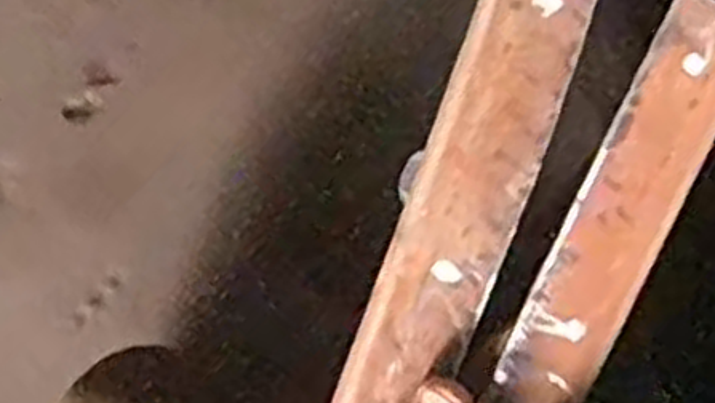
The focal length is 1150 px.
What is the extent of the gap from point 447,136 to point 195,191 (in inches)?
15.34

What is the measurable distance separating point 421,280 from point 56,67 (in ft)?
1.593

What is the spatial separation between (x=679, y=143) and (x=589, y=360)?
0.090 metres

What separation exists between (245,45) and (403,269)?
1.422 ft

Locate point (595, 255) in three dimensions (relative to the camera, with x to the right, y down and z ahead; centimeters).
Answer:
(9.0, 2.0, 42.9)

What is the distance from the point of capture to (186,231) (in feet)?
2.600

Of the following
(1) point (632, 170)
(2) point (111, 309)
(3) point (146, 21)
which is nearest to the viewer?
(1) point (632, 170)

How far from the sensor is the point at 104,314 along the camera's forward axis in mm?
779

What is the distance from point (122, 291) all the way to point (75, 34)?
206 mm

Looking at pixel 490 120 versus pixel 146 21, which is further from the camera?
pixel 146 21

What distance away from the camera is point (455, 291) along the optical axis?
17.36 inches

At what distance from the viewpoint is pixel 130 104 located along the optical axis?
32.77 inches

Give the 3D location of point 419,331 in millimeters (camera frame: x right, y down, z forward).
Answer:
(24, 50, 444)

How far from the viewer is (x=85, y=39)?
0.854 meters

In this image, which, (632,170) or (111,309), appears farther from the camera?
(111,309)

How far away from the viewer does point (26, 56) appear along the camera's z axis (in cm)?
84.3

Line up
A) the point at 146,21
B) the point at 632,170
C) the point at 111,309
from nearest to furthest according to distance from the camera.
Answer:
the point at 632,170, the point at 111,309, the point at 146,21

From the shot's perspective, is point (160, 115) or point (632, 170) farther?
point (160, 115)

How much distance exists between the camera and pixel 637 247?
0.427 meters

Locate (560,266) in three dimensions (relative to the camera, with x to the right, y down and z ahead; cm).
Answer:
(7.7, 2.5, 43.3)

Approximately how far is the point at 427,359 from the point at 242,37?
17.97 inches

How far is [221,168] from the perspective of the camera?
0.806 m

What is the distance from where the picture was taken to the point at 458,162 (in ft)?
1.450
